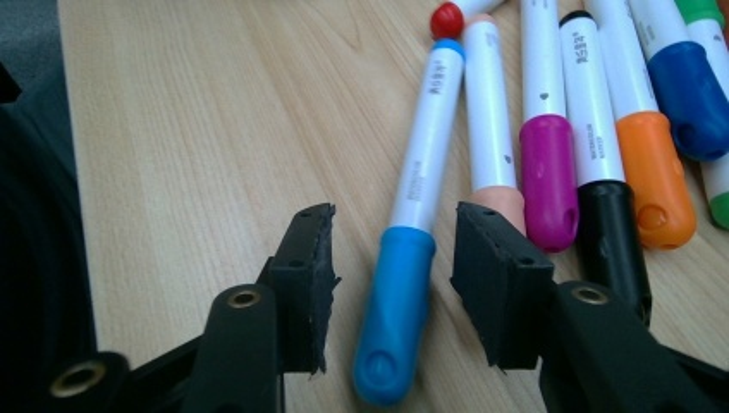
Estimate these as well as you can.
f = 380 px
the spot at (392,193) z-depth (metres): 0.133
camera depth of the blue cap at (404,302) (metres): 0.103
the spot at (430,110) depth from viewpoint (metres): 0.136
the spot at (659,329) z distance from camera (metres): 0.110
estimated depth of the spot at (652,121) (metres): 0.125
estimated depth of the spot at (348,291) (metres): 0.118
